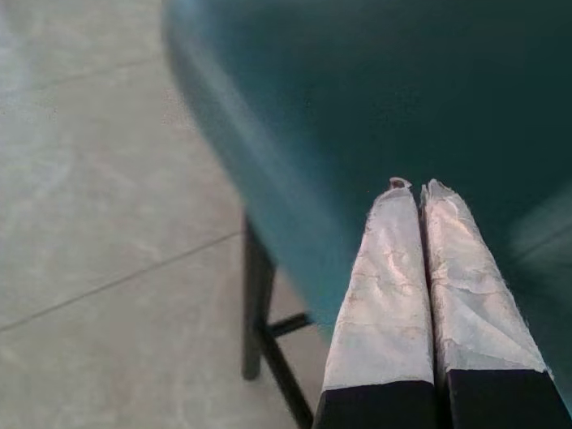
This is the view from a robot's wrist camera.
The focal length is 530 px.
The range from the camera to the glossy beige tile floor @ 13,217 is 1036 millimeters.
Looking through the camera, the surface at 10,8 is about 1531 millimeters away.
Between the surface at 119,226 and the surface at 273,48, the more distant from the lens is the surface at 119,226.
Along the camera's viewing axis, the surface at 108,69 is 1356 millimeters out.
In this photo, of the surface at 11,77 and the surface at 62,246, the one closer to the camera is the surface at 62,246.
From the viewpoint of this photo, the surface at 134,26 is 1492 millimeters away.
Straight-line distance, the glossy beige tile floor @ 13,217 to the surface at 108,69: 482 millimeters.
